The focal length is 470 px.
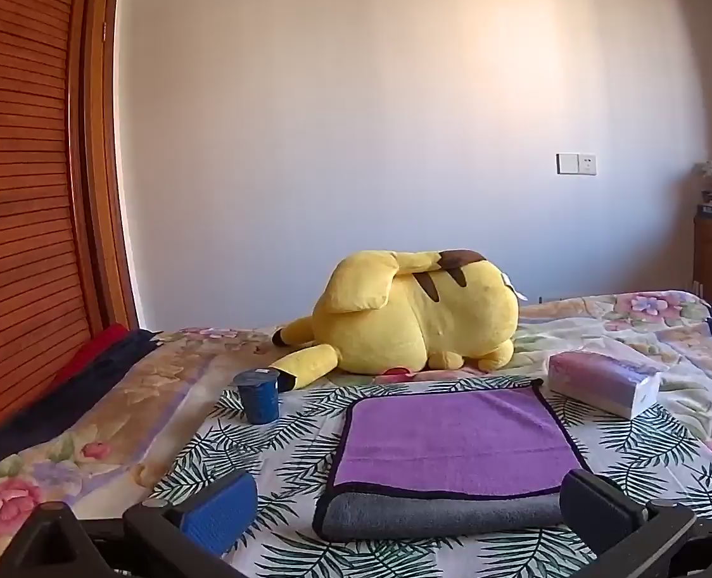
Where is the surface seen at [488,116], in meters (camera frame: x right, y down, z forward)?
(0.500, -0.697, 1.733)

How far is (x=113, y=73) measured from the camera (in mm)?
1756

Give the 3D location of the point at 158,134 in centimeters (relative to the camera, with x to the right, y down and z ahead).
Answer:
(-85.9, -69.0, 184.8)

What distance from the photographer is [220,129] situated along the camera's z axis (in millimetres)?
1829

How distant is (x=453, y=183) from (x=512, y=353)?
1.083 meters

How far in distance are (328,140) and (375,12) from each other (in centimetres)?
58.6

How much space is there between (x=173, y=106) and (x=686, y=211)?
2.248 m

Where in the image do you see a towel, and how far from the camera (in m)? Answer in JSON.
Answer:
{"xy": [451, 444], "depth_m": 0.537}

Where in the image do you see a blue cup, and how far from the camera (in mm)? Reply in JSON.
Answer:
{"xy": [258, 394], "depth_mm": 641}

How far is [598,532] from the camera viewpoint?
0.092 metres

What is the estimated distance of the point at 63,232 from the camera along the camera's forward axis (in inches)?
34.15

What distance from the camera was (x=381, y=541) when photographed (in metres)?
0.385

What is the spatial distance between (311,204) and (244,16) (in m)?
0.895

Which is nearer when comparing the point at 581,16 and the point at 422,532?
the point at 422,532

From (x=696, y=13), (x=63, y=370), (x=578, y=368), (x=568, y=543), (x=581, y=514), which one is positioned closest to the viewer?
(x=581, y=514)

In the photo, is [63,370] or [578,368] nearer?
[578,368]

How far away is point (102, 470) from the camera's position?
0.546 m

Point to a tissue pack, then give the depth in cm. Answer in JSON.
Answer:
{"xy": [604, 382], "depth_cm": 57.3}

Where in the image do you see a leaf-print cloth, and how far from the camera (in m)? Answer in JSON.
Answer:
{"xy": [216, 458], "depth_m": 0.560}

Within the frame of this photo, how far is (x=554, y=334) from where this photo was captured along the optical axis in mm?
964

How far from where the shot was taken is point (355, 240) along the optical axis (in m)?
1.881

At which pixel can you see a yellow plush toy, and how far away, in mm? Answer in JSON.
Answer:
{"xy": [413, 319], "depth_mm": 841}
